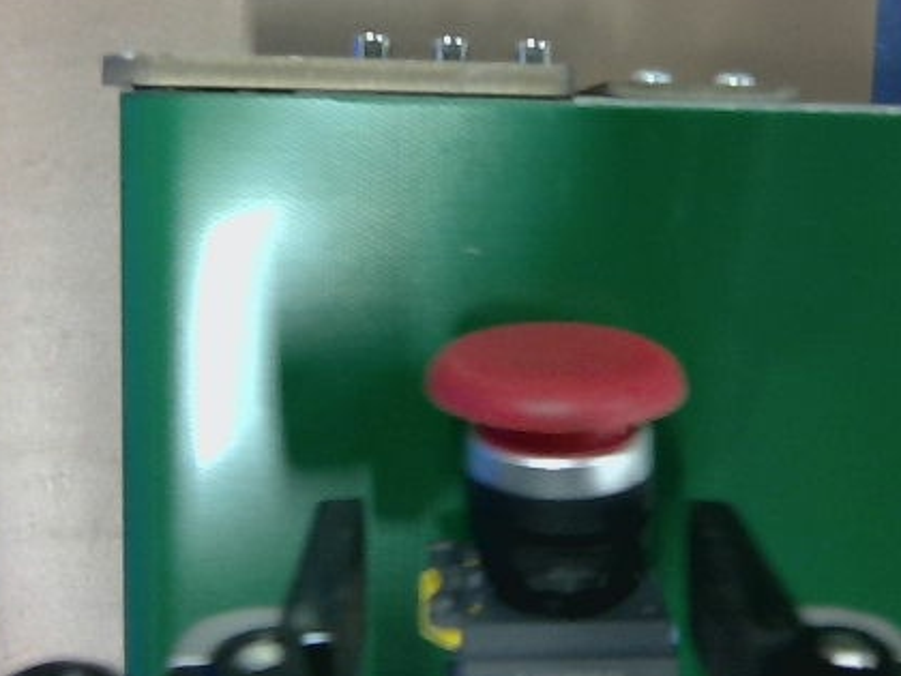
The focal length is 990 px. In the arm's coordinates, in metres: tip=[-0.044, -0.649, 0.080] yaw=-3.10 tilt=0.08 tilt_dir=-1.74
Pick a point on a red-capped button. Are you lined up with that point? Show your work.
Red-capped button: at (535, 376)
Spot straight below the gripper: (539, 554)
Offset right in the image: about -0.001 m
Offset up in the image: about 0.030 m
Image right, in the arm's axes = (cos(yaw), sin(yaw)) = (cos(-3.10), sin(-3.10)) = (-0.999, -0.042)
Image up, in the arm's axes = (-sin(yaw), cos(yaw)) = (0.042, -0.999)
Move = offset right * image right + offset up * image up = -0.001 * (-0.999, -0.042) + 0.030 * (0.042, -0.999) = (0.002, -0.030) m
Target = tip + move = (-0.044, -0.649) + (0.002, -0.030) = (-0.042, -0.679) m
Distance to move = sqrt(0.002^2 + (-0.030)^2) = 0.030 m
Lined up (within 0.02 m)? 0.030 >= 0.02, so no
